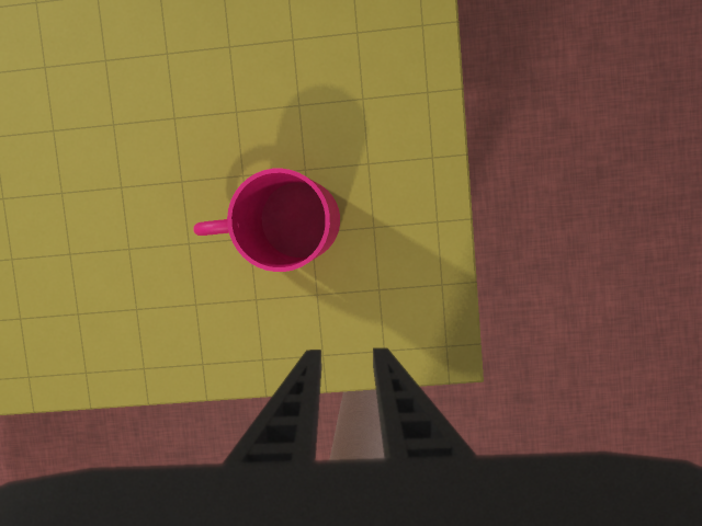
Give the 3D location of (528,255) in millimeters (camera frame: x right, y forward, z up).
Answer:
(380, 1108, 15)

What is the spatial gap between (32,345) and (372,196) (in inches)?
13.02

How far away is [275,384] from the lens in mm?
453

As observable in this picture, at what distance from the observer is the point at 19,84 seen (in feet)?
1.450

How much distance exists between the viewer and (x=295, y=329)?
0.448 meters

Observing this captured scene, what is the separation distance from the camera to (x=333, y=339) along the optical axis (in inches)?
17.59

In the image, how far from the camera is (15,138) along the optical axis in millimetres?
446

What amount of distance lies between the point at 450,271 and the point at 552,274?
757mm

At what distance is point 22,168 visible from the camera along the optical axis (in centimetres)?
44.8

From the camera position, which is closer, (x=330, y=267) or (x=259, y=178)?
(x=259, y=178)

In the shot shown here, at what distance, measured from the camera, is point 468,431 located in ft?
3.767

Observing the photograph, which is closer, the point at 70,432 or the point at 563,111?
the point at 563,111

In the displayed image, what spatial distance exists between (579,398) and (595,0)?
0.836 m

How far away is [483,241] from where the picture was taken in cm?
111.0

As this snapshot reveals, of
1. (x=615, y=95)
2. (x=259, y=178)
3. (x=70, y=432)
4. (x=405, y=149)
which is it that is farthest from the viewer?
(x=70, y=432)

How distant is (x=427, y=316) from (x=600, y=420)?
893 mm

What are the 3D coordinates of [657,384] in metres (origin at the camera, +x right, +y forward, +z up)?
(0.663, 1.117, -0.262)
